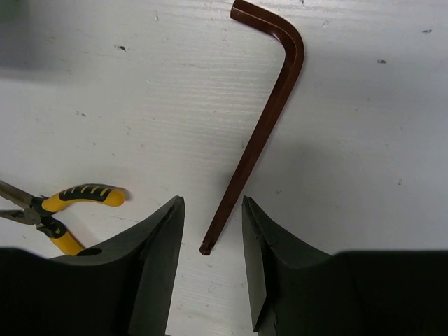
When laying out callouts, which side of the pliers seen at <39, 209>, left or right, is farther from the gripper? Answer in JSON. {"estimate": "left"}
A mislabeled point sits on the pliers seen at <39, 209> although it was supposed to mark the brown hex key seen at <245, 12>. Is the mistake an offset to the right or left? Answer in JSON. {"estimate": "left"}
A scan reads the image's pixels row by row starting from the top. Which does it reach first, the pliers seen at <39, 209> or the brown hex key seen at <245, 12>? Answer in JSON. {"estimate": "the brown hex key"}
